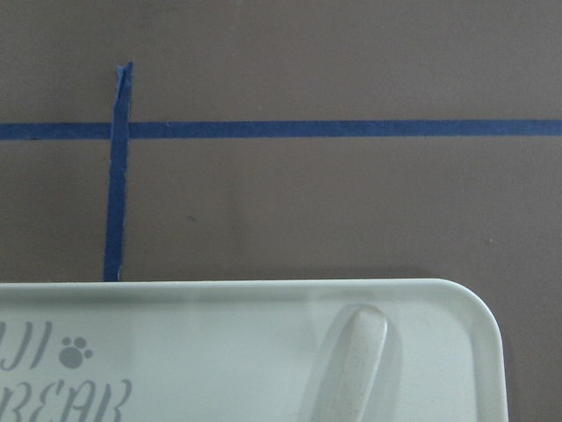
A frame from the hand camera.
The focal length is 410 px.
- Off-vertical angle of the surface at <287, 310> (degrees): 89
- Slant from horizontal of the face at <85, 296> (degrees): 25
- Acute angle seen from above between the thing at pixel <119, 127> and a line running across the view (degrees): 89
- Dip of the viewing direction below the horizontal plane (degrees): 80
